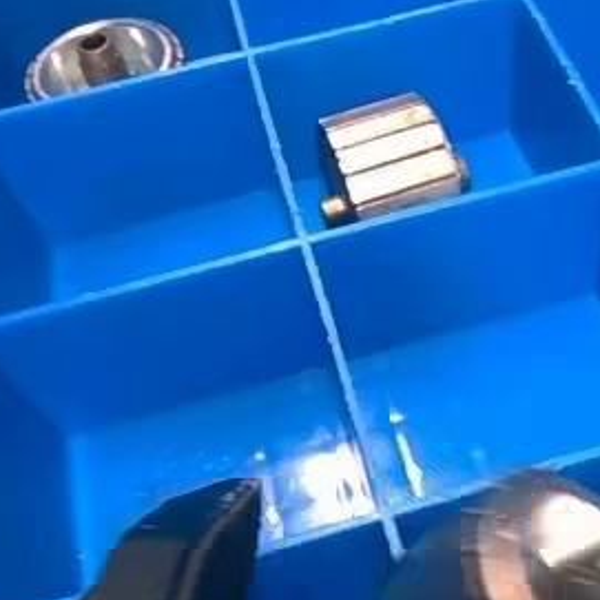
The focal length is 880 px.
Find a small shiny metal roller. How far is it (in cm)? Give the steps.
Position in the image: (107, 52)
Edge pixels: (27, 70), (174, 35)
Size in the image = sqrt((174 - 27)**2 + (70 - 35)**2) = 151 px
Physical size ~ 3.1 cm
Depth = focal length * physical size / size in the image = 880 * 3.1 / 151 = 18.1 cm
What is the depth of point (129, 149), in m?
0.168
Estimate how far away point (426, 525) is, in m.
0.111
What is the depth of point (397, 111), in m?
0.160
